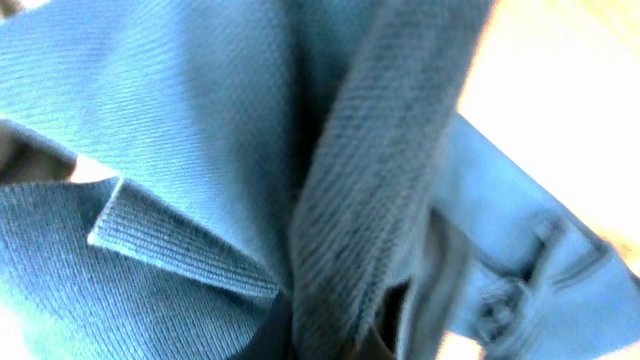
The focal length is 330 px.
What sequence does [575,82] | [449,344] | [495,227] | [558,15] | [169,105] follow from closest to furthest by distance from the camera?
[169,105] < [558,15] < [575,82] < [495,227] < [449,344]

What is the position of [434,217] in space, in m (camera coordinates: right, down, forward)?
(0.093, 0.030, 0.265)

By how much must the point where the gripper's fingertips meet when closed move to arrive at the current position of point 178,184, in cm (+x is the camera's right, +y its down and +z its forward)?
(-4.4, -3.3, 0.7)

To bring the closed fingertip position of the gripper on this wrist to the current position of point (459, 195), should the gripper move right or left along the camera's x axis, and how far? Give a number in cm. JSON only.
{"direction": "right", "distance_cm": 11.1}

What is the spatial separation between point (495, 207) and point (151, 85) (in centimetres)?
26.2

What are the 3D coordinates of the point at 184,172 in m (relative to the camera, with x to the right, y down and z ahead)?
(-0.043, -0.003, 0.103)

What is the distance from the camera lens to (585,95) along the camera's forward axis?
0.741ft

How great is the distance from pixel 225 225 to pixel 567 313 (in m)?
0.353

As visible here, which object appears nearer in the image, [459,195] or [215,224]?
[215,224]

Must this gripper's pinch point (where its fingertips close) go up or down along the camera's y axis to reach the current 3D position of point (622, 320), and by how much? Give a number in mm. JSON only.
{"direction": "down", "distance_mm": 102}

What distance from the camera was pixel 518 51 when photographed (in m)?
0.202

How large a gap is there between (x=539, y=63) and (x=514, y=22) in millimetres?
35

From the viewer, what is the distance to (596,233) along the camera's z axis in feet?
0.979

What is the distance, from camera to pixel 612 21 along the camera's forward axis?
0.668ft

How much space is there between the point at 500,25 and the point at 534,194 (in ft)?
0.475

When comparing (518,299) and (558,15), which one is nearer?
(558,15)

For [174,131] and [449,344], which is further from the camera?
[449,344]

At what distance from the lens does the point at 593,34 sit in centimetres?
20.5

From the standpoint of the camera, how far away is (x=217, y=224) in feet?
0.336

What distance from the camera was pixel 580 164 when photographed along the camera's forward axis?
0.256 meters

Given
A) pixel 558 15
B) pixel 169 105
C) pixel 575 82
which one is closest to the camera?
pixel 169 105

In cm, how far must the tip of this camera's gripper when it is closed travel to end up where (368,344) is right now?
3.7

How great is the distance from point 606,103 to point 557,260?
141 millimetres

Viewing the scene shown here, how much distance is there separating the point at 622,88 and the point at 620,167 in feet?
0.240

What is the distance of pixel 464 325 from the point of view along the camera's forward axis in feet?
1.029

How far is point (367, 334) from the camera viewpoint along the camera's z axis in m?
0.063

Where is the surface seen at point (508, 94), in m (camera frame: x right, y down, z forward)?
(0.125, -0.058, 0.215)
